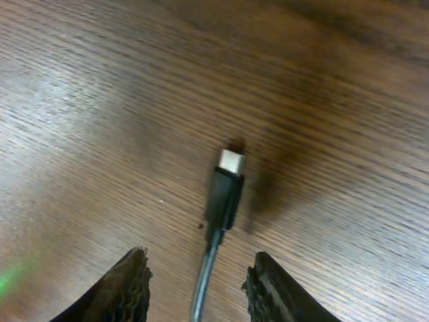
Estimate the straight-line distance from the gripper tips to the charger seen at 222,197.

Something like 2.2 cm.

